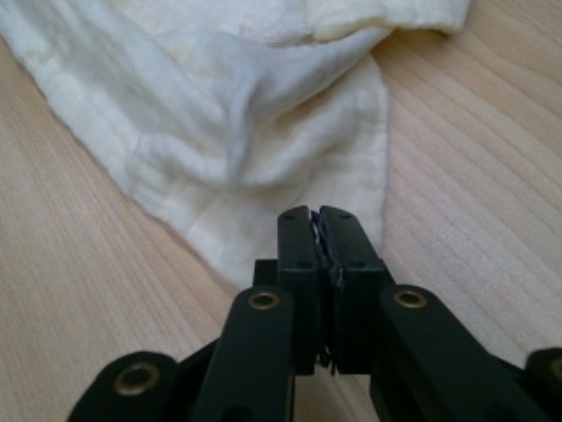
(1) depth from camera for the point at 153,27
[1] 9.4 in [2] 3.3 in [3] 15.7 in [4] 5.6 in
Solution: 4
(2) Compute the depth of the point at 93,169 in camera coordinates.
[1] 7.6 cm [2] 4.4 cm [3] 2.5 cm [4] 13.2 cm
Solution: 4
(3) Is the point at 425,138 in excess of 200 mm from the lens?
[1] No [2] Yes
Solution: 1
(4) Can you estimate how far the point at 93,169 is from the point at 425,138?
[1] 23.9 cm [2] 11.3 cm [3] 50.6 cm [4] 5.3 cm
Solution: 2
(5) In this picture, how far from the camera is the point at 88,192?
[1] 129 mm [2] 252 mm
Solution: 1
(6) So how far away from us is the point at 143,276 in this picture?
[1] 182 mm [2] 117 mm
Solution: 2
